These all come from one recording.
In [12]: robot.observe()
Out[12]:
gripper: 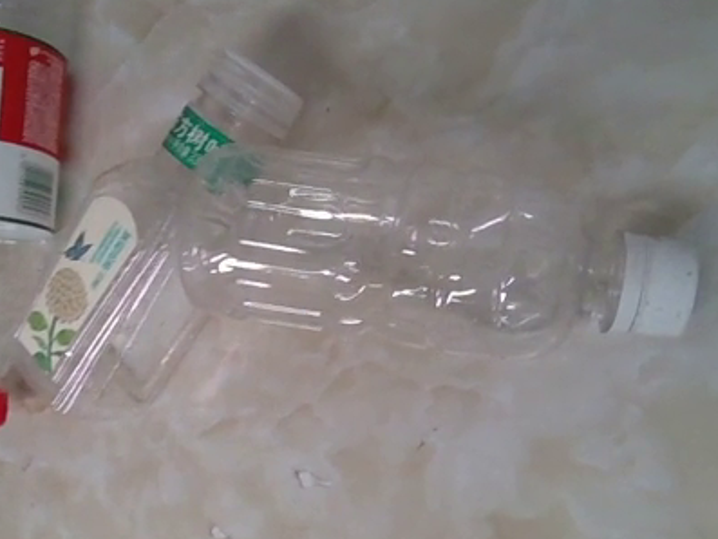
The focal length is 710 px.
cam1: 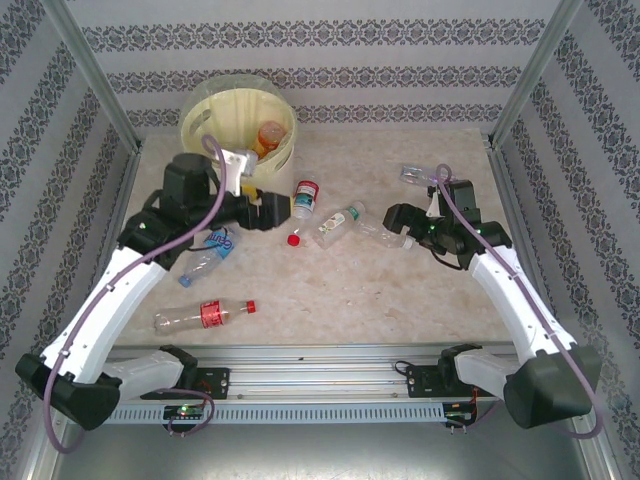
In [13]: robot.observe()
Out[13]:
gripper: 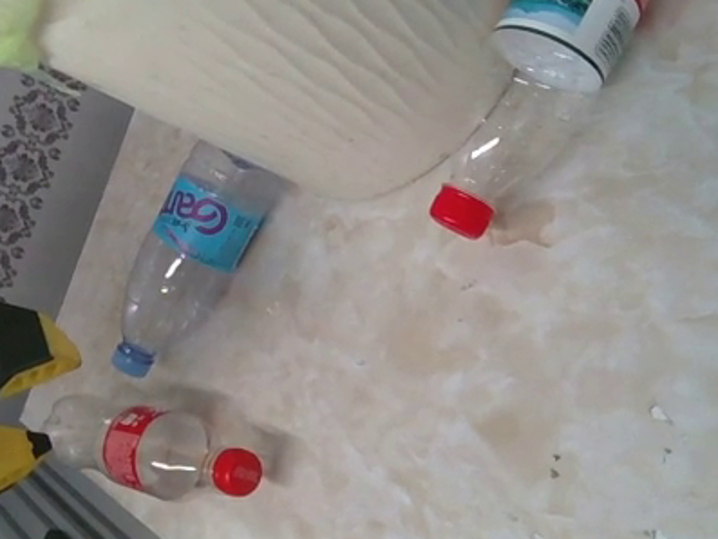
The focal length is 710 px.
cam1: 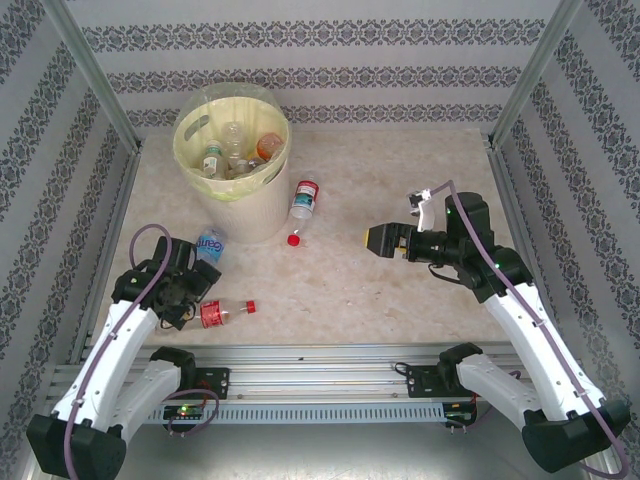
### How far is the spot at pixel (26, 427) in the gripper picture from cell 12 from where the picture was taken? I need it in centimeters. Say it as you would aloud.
thirty-six centimetres

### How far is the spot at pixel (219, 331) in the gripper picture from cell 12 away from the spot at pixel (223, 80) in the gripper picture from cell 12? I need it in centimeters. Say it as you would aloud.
eleven centimetres

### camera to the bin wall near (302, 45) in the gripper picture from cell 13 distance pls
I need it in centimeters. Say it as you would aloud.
thirty-seven centimetres

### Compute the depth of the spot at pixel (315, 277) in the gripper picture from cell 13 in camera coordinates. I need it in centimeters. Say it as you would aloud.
fifty centimetres

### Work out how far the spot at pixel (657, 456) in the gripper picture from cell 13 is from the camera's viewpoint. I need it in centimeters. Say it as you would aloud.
thirty-two centimetres

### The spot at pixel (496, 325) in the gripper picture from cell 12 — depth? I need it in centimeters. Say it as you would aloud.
twenty-four centimetres

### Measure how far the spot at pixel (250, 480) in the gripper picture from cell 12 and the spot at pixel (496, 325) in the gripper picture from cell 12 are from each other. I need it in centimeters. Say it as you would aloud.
thirteen centimetres

